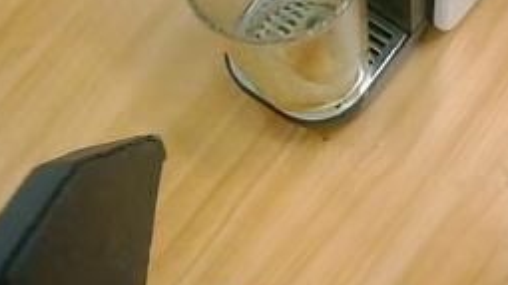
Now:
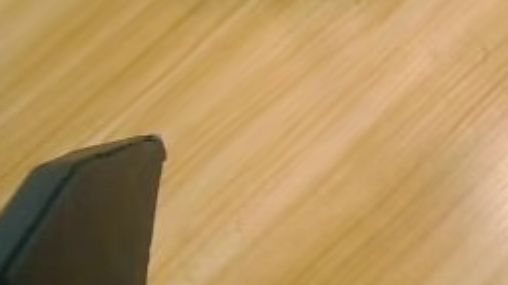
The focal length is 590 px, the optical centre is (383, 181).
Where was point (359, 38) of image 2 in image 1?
[384, 181]
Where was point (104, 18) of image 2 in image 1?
hidden
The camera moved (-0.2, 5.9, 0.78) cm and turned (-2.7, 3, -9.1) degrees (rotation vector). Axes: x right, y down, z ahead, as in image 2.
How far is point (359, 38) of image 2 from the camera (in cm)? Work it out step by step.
Same point in image 1: (384, 181)
Lens distortion: small
Corrected for the turn = (384, 181) rotated by (2.7, -3, 9.1) degrees = (355, 151)
Disparity in y = 151 - 38 = 113 px
Pixels from centre = 151 - 181 = -30 px
Depth = (focal length × move down - pixels from centre × move ahead) / disparity = (590 × 5.9 - (-30) × 0.78) / 113 = (3481 - (-23.4)) / 113 = 3504.4 / 113 = 31.0 cm
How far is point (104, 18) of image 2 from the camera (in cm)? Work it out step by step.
Same point in image 1: hidden, so can't triangulate
Depth ≈ 30.8 cm
